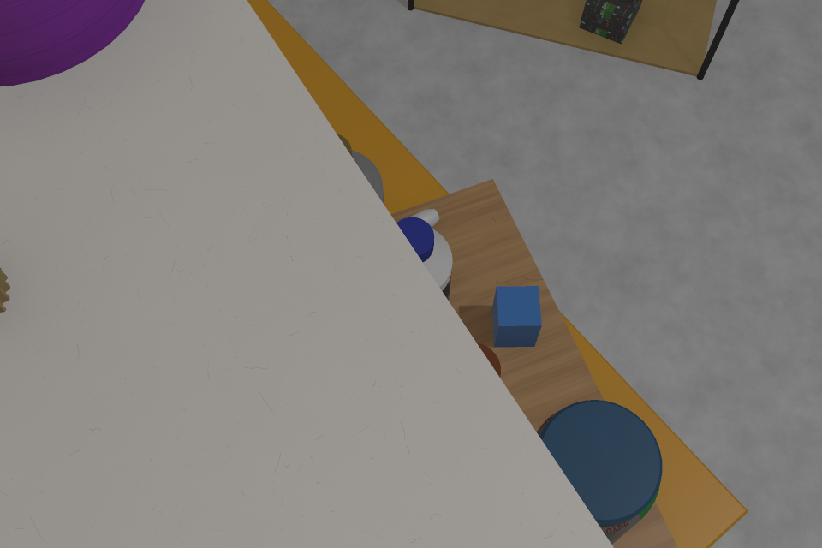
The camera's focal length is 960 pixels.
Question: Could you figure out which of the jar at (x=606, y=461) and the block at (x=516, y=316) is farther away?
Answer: The block

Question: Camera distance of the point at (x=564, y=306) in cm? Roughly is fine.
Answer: 171 cm

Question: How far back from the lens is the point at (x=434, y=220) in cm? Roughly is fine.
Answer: 77 cm

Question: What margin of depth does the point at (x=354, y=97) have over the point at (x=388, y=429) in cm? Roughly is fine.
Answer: 54 cm

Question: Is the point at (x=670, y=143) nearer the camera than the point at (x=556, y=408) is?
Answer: Nope

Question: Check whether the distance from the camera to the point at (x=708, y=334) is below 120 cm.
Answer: Nope

